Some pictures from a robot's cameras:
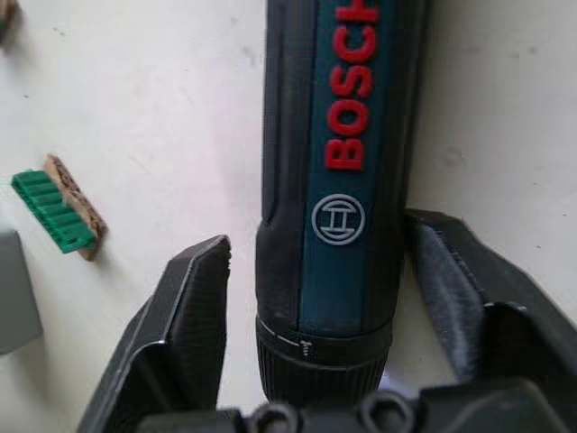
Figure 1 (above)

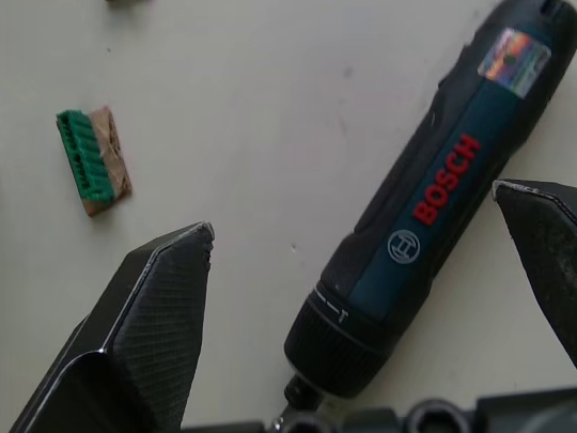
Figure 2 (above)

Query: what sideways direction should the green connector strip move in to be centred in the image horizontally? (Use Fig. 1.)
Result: right
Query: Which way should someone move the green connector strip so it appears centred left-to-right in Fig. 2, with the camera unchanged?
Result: right
